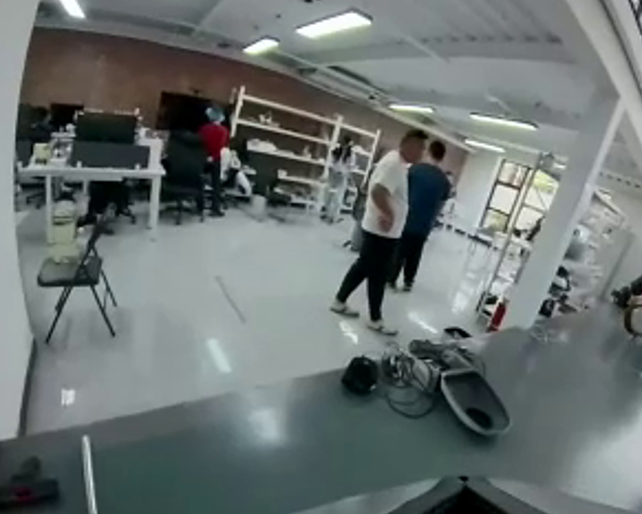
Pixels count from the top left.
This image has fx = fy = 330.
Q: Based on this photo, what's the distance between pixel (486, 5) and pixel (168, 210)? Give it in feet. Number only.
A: 16.1
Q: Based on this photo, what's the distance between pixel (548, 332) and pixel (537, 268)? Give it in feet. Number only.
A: 2.5
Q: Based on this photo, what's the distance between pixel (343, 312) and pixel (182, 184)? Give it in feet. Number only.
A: 11.0
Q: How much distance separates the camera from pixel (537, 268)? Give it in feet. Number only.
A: 8.7
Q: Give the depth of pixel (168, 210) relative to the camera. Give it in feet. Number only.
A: 17.8
